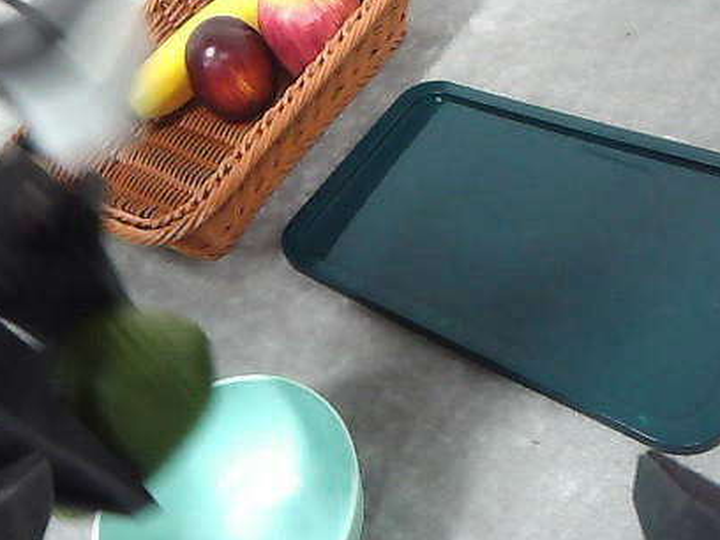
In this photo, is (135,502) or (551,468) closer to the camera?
(135,502)

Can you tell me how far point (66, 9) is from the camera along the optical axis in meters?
0.21

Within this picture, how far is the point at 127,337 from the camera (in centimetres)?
25.5

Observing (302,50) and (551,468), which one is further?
(302,50)

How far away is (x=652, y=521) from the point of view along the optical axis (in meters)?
0.12

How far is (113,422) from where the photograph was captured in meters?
0.24

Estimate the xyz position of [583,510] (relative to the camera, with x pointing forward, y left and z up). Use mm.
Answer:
(343, -96, -104)

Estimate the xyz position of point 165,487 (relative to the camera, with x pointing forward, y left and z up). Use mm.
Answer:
(375, 93, -104)

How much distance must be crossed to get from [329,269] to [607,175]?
164 millimetres

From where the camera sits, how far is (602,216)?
42.8cm

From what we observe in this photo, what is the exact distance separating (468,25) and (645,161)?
185 mm

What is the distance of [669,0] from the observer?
20.51 inches

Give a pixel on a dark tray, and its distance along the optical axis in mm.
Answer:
[576, 263], 415 mm

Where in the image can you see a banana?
(179, 52)

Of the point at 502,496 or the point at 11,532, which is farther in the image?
the point at 502,496

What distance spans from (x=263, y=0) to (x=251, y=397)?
11.33 inches

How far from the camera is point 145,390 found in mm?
254

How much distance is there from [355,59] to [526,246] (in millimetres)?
176

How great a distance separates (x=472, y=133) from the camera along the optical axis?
19.48 inches
